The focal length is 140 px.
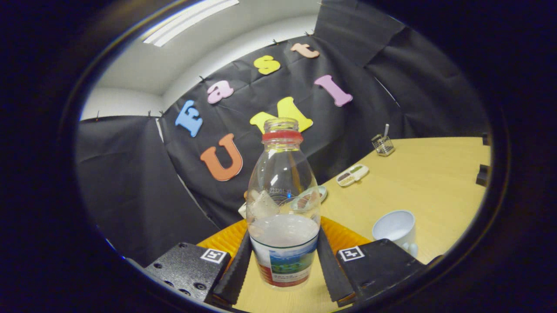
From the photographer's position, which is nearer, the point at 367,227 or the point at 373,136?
the point at 367,227

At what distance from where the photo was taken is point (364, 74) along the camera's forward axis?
2.588ft

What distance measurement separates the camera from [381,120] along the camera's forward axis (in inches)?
31.57

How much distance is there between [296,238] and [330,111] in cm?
91.8

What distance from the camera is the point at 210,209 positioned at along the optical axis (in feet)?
3.10

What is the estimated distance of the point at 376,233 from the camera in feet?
0.53

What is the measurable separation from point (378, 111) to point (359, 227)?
0.95 m

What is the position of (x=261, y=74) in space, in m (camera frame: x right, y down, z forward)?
(-0.162, -0.777, 0.897)

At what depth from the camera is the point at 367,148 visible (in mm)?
822

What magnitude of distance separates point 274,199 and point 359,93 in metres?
1.09

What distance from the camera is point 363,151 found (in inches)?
32.51

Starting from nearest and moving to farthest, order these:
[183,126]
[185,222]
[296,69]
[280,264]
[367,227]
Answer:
1. [280,264]
2. [367,227]
3. [185,222]
4. [296,69]
5. [183,126]

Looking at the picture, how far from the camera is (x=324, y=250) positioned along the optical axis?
80mm

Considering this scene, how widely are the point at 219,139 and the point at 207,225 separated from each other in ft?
2.38

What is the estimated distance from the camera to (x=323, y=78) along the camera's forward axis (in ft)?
2.75

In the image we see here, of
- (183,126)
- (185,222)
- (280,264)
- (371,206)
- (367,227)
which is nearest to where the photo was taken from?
(280,264)

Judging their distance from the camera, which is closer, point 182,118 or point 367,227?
point 367,227

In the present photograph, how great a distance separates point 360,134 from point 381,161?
36.4 cm

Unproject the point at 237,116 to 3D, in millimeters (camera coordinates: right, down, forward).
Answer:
(-318, -365, 919)

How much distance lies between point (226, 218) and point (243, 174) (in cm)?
42.8

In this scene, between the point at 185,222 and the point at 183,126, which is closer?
the point at 185,222

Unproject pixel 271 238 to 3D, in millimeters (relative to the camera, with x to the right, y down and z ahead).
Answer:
(-8, 62, 88)

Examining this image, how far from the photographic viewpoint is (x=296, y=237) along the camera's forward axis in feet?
0.29
